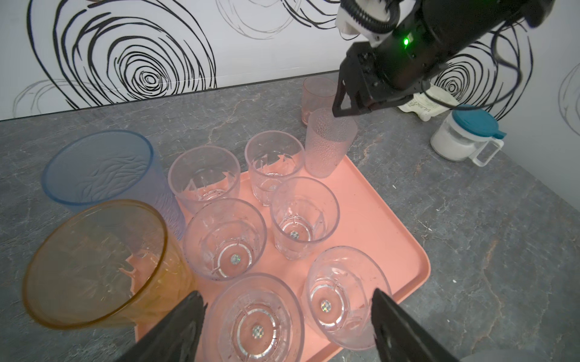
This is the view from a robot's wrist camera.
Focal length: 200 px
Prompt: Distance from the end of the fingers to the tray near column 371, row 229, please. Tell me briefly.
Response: Right now, the tray near column 371, row 229 is 278 mm from the gripper tips.

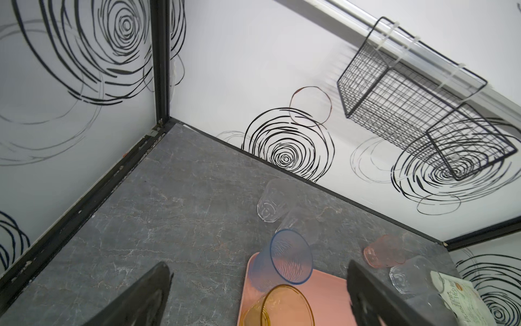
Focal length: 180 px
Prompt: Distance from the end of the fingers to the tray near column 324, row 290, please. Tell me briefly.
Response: Right now, the tray near column 324, row 290 is 445 mm from the gripper tips.

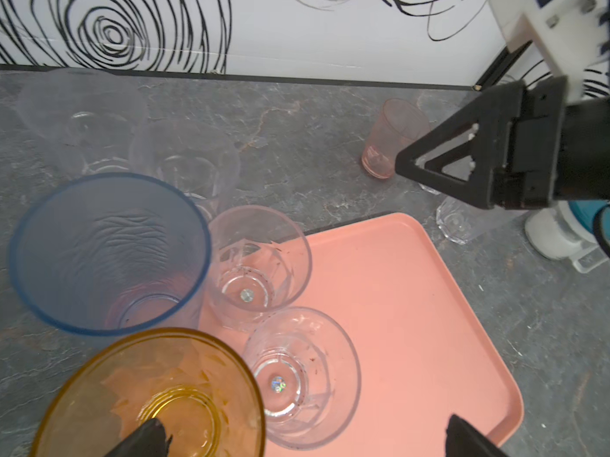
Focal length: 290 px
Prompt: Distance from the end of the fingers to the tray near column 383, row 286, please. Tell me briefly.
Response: Right now, the tray near column 383, row 286 is 280 mm from the gripper tips.

